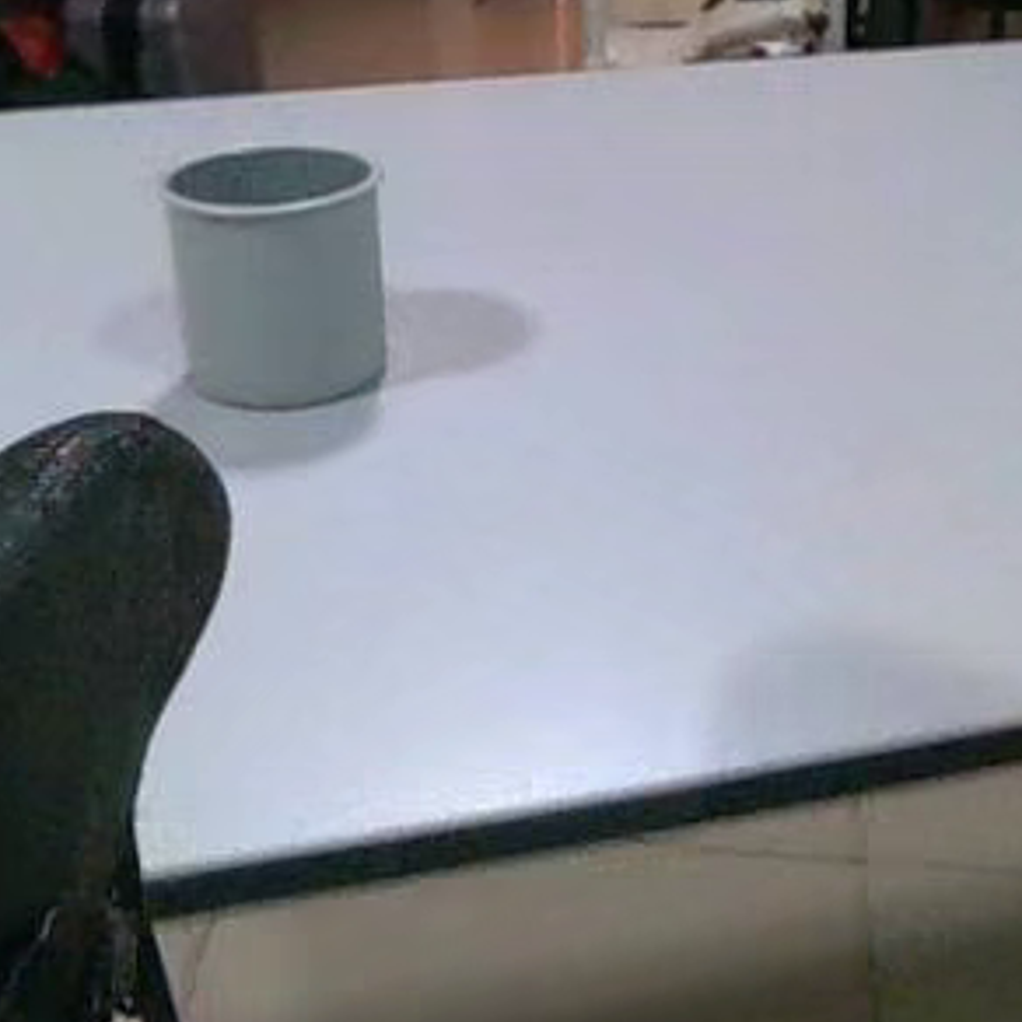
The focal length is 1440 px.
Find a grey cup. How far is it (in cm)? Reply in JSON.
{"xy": [278, 274], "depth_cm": 46.4}
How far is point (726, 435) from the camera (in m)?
0.480
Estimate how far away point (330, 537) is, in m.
0.432
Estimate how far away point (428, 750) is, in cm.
34.4
